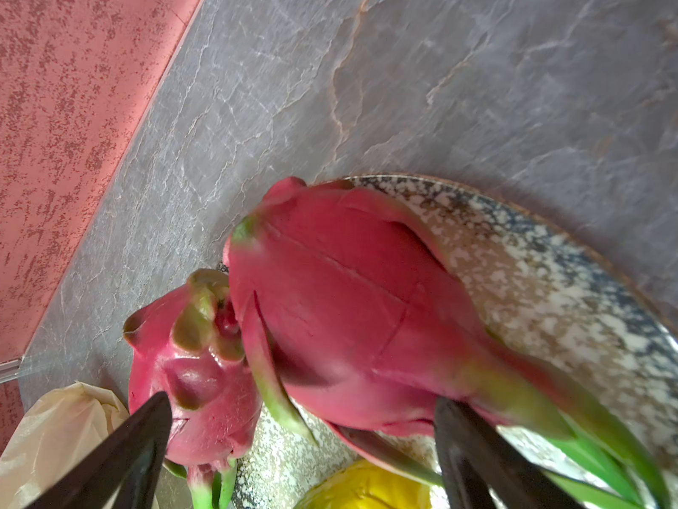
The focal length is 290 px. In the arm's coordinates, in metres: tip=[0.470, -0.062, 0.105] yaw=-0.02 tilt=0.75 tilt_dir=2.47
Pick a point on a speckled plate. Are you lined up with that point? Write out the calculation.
Speckled plate: at (563, 311)
Spot straight below the gripper: (304, 407)
Error right in the picture ≈ 0.073 m
Error up in the picture ≈ 0.027 m
Picture right, in the arm's axes = (cos(yaw), sin(yaw)) = (cos(-0.02), sin(-0.02)) = (1.000, -0.020)
Picture up, in the arm's axes = (-sin(yaw), cos(yaw)) = (0.020, 1.000)
Move = error right · picture right + error up · picture up = 0.073 · (1.000, -0.020) + 0.027 · (0.020, 1.000) = (0.074, 0.026) m
Goal = tip + move = (0.470, -0.062) + (0.074, 0.026) = (0.544, -0.036) m
Distance to move = √(0.074² + 0.026²) = 0.078 m
Lined up (within 0.02 m)? 0.078 ≥ 0.02, so no
